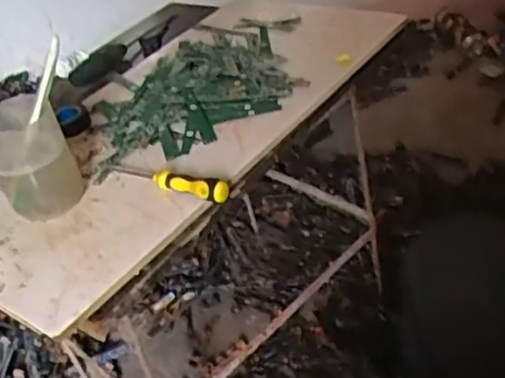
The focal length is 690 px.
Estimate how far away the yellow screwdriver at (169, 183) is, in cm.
69.6
